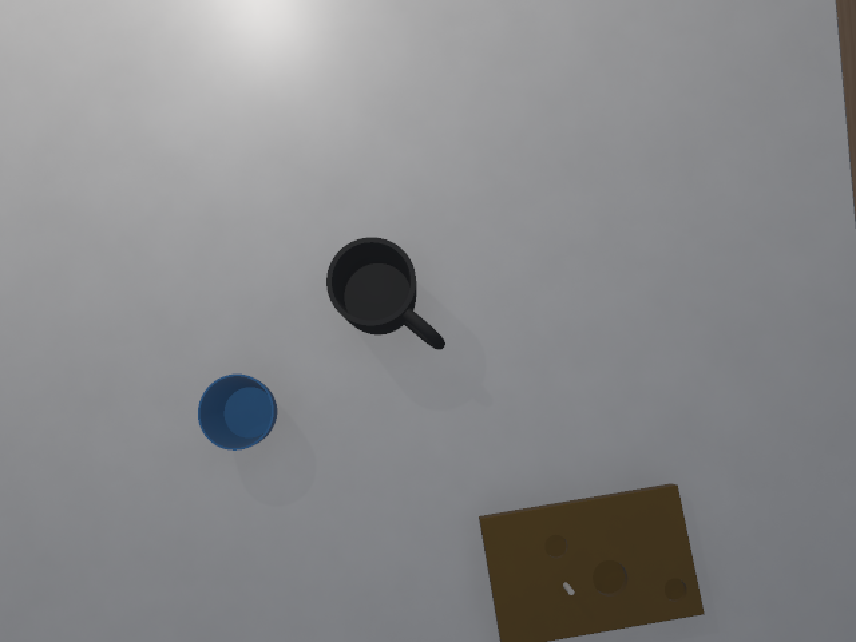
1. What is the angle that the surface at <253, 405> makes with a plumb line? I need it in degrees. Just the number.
90
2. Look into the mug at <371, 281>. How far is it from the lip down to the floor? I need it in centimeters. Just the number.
7.3
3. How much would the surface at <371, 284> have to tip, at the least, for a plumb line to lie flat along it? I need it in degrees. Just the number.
90
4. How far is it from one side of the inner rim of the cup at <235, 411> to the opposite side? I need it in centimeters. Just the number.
5.8
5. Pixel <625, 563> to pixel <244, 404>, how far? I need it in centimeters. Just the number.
34.9
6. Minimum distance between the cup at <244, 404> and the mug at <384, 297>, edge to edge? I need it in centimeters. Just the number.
8.4
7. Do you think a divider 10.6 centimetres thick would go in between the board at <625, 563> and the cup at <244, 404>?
Yep.
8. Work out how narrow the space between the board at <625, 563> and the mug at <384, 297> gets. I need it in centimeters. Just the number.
14.5
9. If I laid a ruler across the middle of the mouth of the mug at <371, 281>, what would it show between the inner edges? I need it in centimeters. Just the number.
6.2
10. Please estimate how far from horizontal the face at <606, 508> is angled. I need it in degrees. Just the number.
0
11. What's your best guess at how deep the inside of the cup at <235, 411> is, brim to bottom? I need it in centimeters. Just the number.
4.6
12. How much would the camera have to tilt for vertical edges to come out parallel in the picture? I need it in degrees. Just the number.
82
